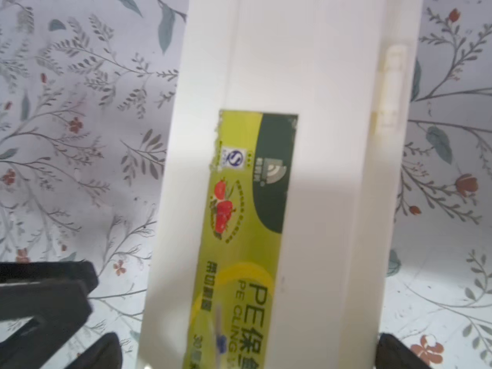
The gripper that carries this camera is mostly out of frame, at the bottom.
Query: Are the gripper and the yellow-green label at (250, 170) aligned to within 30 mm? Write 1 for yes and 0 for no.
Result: 0
